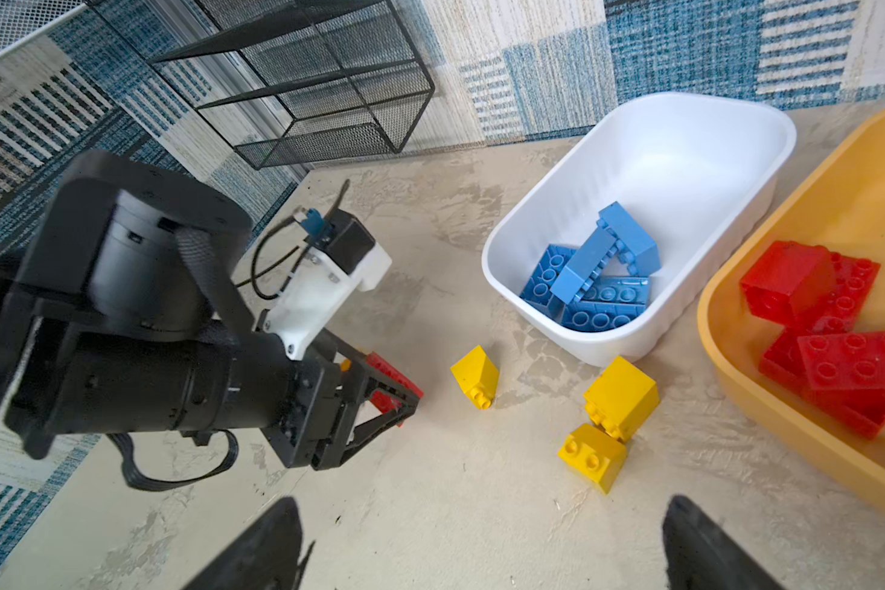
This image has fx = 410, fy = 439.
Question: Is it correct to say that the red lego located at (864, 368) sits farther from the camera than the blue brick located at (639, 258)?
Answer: no

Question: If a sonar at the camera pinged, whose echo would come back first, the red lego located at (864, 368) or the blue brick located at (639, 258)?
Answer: the red lego

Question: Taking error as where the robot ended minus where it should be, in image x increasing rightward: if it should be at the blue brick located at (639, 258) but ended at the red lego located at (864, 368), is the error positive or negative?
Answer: positive

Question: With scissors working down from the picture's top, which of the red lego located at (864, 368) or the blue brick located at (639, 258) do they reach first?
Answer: the blue brick

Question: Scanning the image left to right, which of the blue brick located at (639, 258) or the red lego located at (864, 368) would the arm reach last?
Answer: the red lego

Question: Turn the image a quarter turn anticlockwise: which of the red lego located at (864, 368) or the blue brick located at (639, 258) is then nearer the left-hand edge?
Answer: the blue brick

